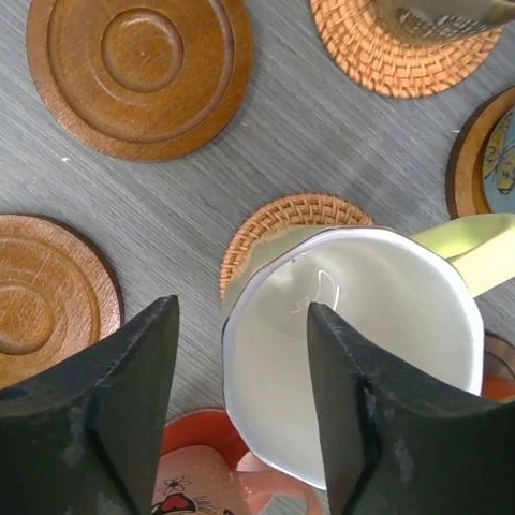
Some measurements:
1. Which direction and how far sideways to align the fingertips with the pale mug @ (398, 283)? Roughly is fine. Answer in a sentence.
Centering the tool tip on the pale mug @ (398, 283) calls for a sideways translation of 2 inches right.
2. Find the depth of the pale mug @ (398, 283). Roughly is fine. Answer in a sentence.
The range from the camera to the pale mug @ (398, 283) is 6 inches.
